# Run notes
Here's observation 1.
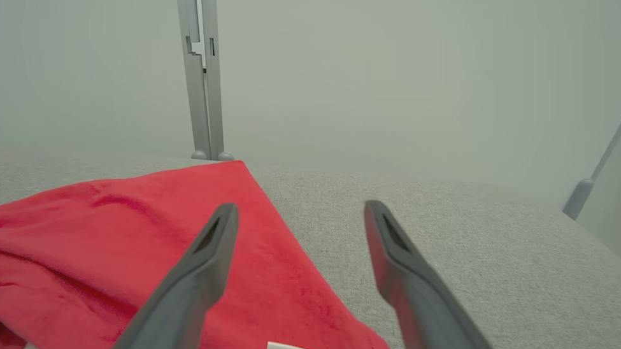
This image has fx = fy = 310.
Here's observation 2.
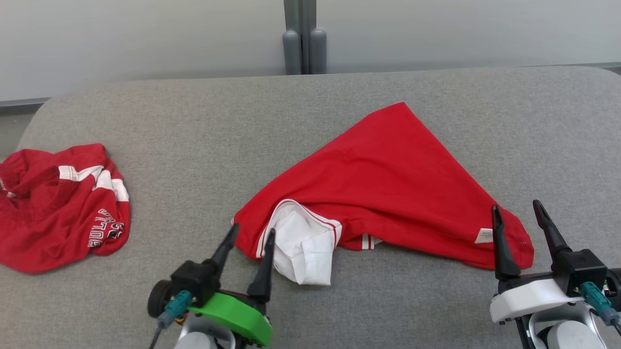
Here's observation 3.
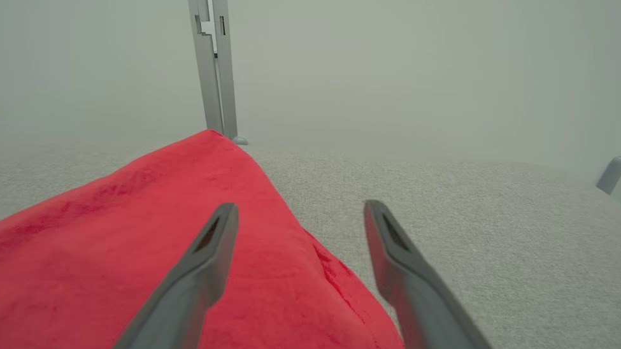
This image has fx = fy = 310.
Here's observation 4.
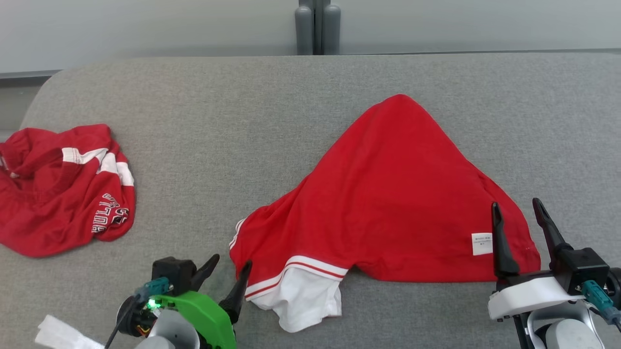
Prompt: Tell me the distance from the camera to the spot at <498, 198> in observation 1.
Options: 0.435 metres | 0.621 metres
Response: 0.435 metres

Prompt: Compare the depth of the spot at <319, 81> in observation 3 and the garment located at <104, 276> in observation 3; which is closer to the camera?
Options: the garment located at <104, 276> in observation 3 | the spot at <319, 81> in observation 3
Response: the garment located at <104, 276> in observation 3

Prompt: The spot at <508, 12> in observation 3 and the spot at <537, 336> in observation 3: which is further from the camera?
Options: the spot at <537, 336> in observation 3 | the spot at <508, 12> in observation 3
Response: the spot at <508, 12> in observation 3

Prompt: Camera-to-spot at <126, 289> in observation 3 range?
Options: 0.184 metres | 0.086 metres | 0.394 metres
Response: 0.184 metres

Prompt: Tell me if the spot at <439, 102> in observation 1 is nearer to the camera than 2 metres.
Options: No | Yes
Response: Yes

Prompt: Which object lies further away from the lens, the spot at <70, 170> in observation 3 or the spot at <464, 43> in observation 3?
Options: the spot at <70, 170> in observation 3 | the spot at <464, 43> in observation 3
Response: the spot at <464, 43> in observation 3

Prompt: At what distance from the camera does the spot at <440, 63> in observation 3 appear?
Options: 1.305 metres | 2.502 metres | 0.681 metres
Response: 0.681 metres

